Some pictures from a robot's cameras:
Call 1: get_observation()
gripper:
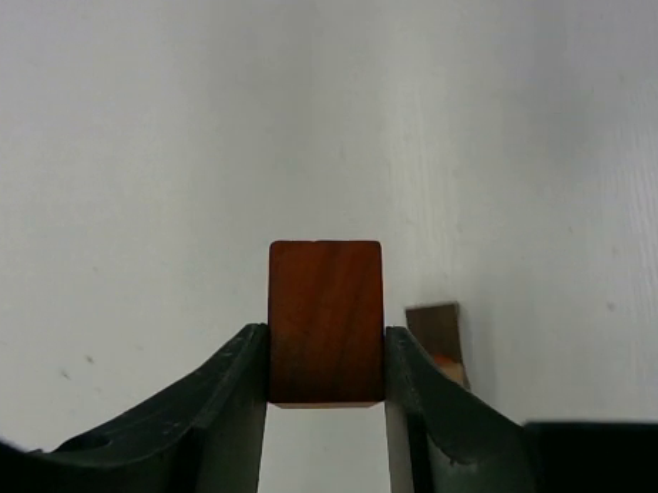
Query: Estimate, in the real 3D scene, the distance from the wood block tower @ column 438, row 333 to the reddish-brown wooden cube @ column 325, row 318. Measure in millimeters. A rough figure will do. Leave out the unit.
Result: 213
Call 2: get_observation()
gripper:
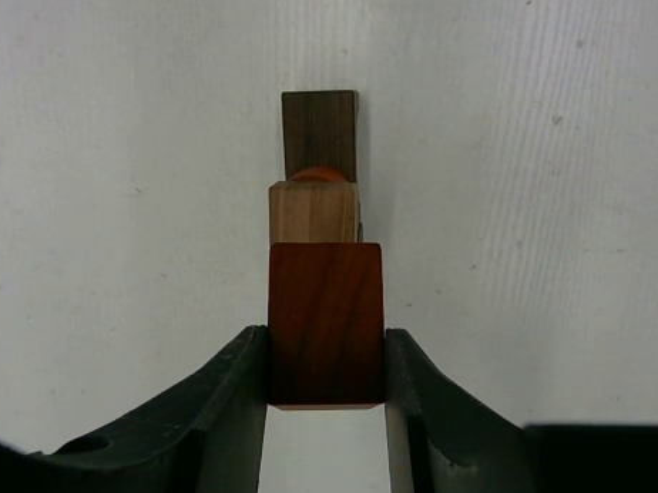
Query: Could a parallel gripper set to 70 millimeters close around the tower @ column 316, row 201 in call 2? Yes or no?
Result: Yes.
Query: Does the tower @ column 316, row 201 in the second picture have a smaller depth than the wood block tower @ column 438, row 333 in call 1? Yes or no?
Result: Yes.
